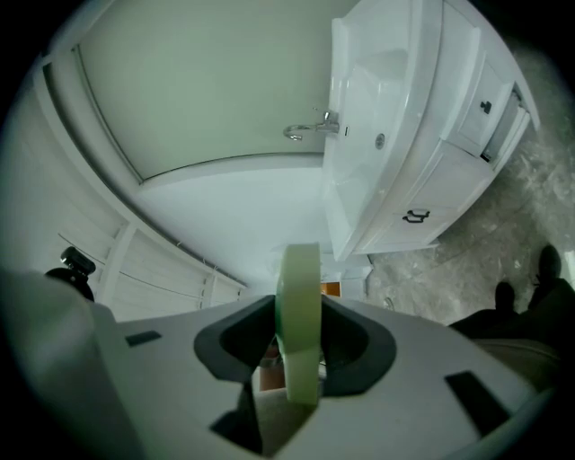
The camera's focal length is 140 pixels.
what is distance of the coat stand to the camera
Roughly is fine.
no coat stand in view

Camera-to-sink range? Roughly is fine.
around 0.42 metres

